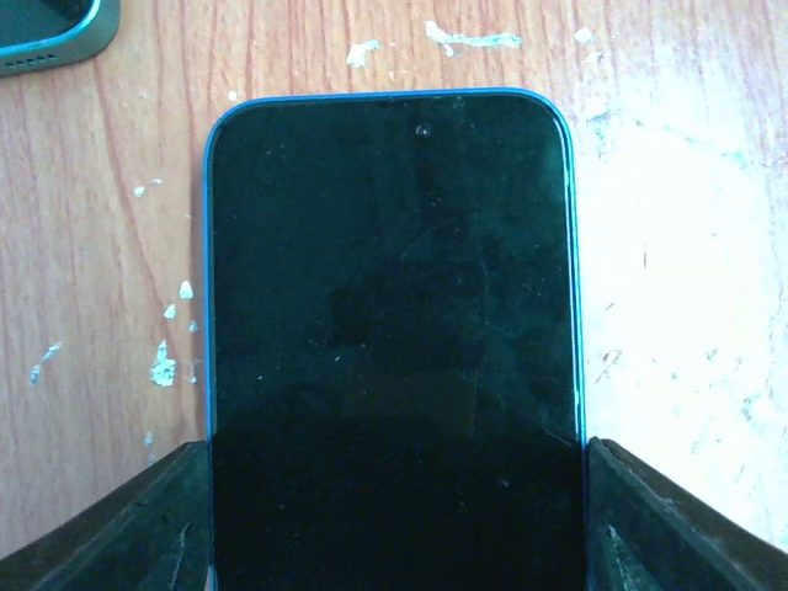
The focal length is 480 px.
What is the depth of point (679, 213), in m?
0.10
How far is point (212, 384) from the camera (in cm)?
9.3
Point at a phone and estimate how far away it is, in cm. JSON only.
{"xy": [398, 431], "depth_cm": 9.1}
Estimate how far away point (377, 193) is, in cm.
9.3
